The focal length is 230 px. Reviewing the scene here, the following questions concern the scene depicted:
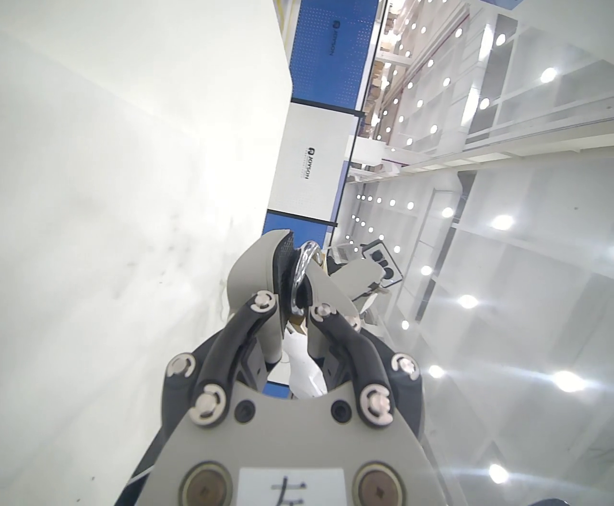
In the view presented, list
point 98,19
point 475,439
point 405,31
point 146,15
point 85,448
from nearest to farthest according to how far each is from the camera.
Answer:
1. point 98,19
2. point 146,15
3. point 85,448
4. point 475,439
5. point 405,31

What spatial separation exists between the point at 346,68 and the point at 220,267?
3298 millimetres

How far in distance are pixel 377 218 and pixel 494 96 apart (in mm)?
4871

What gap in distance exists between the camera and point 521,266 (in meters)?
5.267

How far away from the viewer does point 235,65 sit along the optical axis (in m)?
0.245

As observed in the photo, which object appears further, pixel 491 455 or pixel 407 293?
pixel 407 293

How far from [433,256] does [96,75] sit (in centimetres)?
852.7

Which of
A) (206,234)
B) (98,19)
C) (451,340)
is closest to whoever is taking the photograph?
(98,19)

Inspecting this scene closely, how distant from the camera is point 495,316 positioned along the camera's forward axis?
5.606 metres

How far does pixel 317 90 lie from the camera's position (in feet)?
9.177

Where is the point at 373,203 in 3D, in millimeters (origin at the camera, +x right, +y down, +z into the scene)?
(3013, -1974, 9058)

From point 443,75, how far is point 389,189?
381.2 cm

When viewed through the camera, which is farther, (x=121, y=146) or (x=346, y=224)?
(x=346, y=224)

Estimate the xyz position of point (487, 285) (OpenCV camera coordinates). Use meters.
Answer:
(5.074, 0.854, 5.933)

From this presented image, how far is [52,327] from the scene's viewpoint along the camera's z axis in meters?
0.115

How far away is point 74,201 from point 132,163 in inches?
1.82

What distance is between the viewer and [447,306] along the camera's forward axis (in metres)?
6.832

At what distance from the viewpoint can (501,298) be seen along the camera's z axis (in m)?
5.570

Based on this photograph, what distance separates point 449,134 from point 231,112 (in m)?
8.117

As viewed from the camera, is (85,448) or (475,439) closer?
(85,448)

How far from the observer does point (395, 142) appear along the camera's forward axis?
7802 mm

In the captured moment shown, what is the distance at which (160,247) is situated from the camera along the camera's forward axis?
0.199m

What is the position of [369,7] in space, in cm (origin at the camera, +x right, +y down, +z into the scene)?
(82.3, -285.1, 243.8)
